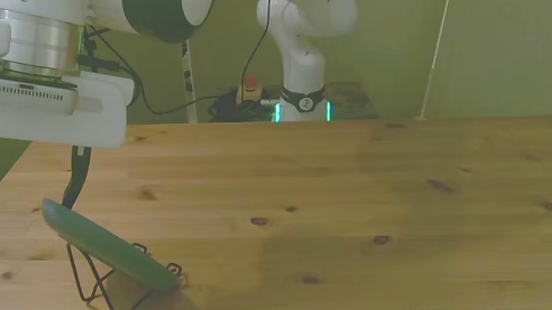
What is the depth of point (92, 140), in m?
0.47
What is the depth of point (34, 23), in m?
0.40
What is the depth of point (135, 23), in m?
0.45
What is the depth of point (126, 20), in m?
0.46
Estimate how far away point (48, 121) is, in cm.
45.2
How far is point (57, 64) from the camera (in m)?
0.42
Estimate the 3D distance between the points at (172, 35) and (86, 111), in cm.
12.1
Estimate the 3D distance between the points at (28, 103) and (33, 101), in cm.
0.5
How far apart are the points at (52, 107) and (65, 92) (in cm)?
2.0
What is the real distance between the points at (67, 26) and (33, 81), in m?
0.06
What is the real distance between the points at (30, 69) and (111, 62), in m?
0.08
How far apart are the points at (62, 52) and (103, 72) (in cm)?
5.5
